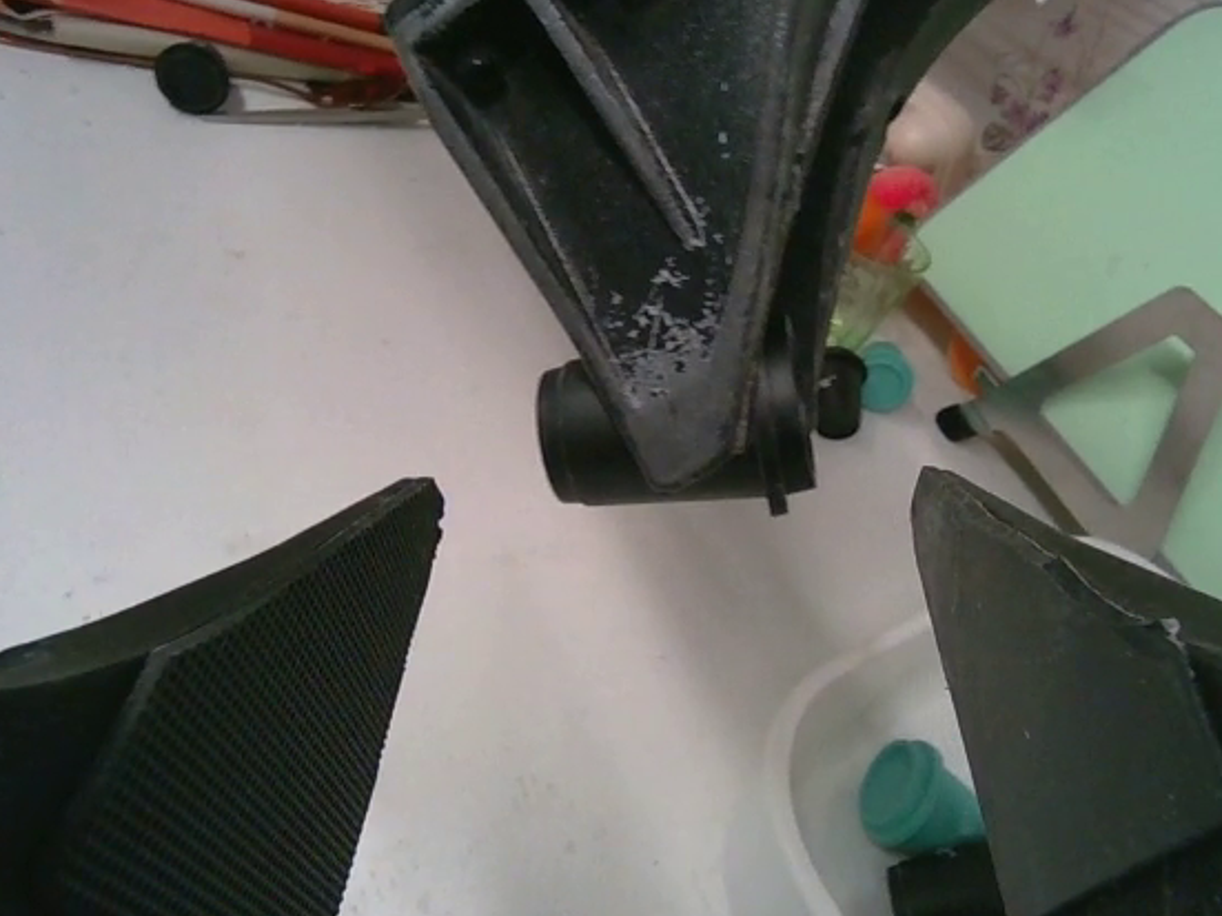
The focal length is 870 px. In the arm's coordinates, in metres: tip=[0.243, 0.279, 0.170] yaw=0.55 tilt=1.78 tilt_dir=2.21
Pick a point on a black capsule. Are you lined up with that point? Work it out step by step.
Black capsule: pixel (582, 440)
Spot straight below the gripper: (640, 496)
Gap right in the image ≈ -0.013 m
Gap up in the image ≈ -0.002 m
Image right, in the arm's axes = (cos(yaw), sin(yaw)) = (cos(0.55), sin(0.55)) = (0.853, 0.523)
Image up, in the arm's axes = (-sin(yaw), cos(yaw)) = (-0.523, 0.853)
Move = gap right × image right + gap up × image up = -0.013 × (0.853, 0.523) + (-0.002) × (-0.523, 0.853) = (-0.010, -0.009) m
New position = tip + move = (0.243, 0.279) + (-0.010, -0.009) = (0.233, 0.270) m
Length of the move = √((-0.010)² + (-0.009)²) = 0.013 m
Lined up (within 0.02 m)? 0.013 < 0.02, so yes
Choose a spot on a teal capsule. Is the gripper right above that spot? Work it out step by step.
Teal capsule: pixel (917, 797)
Spot straight below the gripper: (640, 496)
Gap right in the image ≈ 0.139 m
Gap up in the image ≈ 0.037 m (measured parallel to the ground, though from here the point appears below the landing spot)
Image right, in the arm's axes = (cos(yaw), sin(yaw)) = (cos(0.55), sin(0.55)) = (0.853, 0.523)
Image up, in the arm's axes = (-sin(yaw), cos(yaw)) = (-0.523, 0.853)
Move = gap right × image right + gap up × image up = 0.139 × (0.853, 0.523) + 0.037 × (-0.523, 0.853) = (0.099, 0.104) m
New position = tip + move = (0.243, 0.279) + (0.099, 0.104) = (0.342, 0.383) m
Length of the move = √(0.099² + 0.104²) = 0.144 m
Lined up (within 0.02 m)? 0.144 ≥ 0.02, so no
